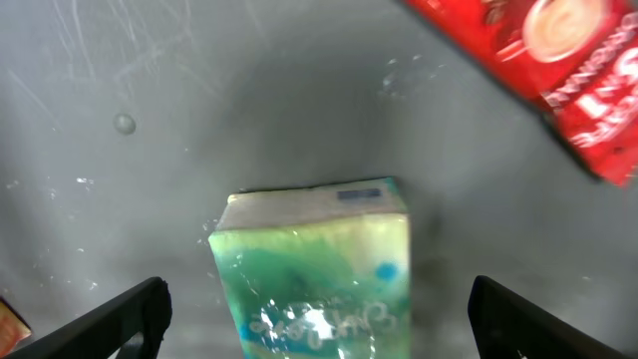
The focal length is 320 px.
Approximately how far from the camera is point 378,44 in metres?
0.086

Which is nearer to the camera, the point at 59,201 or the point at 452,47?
the point at 452,47

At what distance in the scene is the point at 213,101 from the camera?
0.307 ft

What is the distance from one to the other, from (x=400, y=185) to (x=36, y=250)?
5.16 inches

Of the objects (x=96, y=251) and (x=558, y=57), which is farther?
(x=96, y=251)

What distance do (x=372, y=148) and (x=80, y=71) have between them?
0.285 feet

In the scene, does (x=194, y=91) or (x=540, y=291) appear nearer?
(x=194, y=91)

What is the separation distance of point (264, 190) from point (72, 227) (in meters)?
0.070

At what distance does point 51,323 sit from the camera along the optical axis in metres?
0.130

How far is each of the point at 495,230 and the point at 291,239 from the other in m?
0.073

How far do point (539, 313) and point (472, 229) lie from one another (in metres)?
0.041

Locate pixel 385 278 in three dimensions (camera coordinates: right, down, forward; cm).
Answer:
(1.7, 2.5, 8.3)

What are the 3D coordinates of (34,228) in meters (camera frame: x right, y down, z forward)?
(-0.100, 0.017, 0.112)

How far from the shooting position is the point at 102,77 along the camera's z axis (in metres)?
0.092

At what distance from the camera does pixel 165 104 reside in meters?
0.094

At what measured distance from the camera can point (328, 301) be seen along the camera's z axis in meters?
0.086

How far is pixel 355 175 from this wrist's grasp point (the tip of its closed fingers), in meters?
0.038

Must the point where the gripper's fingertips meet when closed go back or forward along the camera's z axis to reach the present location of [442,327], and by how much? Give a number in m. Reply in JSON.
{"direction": "forward", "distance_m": 0.031}

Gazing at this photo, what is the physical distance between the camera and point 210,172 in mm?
102

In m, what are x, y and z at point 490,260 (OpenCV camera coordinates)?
(0.060, 0.028, 0.113)

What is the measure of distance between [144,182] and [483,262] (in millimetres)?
119

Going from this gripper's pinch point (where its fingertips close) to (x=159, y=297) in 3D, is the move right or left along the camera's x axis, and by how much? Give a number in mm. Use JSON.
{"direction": "left", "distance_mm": 45}

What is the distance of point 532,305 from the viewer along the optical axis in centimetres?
7.4

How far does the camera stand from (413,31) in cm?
8.5

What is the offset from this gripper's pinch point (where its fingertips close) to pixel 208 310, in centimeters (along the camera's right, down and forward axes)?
(-4.2, 1.7, 3.0)
